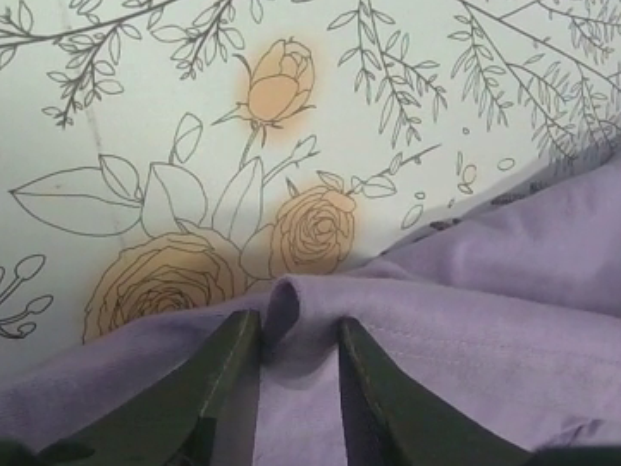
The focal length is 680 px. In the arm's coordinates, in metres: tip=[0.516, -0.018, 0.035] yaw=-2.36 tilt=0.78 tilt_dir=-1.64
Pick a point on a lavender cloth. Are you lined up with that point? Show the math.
Lavender cloth: pixel (547, 355)
Going straight down, the gripper lands at: (293, 330)
Error right in the picture ≈ 0.069 m
Error up in the picture ≈ -0.022 m
Picture right, in the arm's axes = (cos(yaw), sin(yaw)) = (cos(-2.36), sin(-2.36)) = (-0.710, -0.704)
Picture up, in the arm's axes = (-sin(yaw), cos(yaw)) = (0.704, -0.710)
Move = error right * picture right + error up * picture up = 0.069 * (-0.710, -0.704) + (-0.022) * (0.704, -0.710) = (-0.064, -0.033) m
New position = tip + move = (0.516, -0.018) + (-0.064, -0.033) = (0.452, -0.051) m
Length of the move = sqrt((-0.064)^2 + (-0.033)^2) = 0.072 m
Lined up (within 0.02 m)? 0.072 >= 0.02, so no
